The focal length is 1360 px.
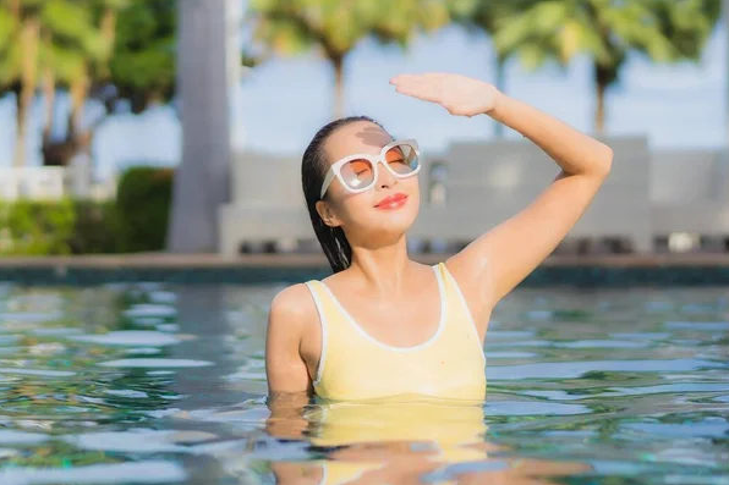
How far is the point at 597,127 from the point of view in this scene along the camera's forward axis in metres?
38.0

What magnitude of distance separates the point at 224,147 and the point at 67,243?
5.13 meters

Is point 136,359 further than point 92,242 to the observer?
No

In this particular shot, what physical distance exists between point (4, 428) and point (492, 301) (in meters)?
1.39

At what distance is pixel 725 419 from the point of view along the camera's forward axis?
3.69 meters

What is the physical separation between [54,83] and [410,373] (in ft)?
115

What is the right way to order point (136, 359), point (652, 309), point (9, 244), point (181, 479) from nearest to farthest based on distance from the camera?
point (181, 479) → point (136, 359) → point (652, 309) → point (9, 244)

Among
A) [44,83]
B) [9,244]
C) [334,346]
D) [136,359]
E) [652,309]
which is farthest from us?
[44,83]

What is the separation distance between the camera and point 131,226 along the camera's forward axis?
1891 centimetres

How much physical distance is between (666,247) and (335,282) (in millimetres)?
10444

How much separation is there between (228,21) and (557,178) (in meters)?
11.3

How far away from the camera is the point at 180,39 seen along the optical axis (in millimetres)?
14563

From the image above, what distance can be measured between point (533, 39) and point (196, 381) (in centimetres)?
3565

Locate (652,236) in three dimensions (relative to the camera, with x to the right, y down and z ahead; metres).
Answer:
(2.78, -0.06, 13.13)

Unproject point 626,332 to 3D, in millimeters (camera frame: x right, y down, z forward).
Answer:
(1344, 464, 6961)

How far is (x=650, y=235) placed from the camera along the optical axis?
1262cm

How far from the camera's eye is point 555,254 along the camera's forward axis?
12320 mm

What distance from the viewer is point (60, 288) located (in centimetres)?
1120

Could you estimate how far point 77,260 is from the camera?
12.5 metres

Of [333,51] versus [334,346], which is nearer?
[334,346]

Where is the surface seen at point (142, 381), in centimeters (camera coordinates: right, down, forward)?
(-82, 52, 505)

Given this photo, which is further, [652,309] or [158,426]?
[652,309]

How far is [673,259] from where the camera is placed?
11.0 meters
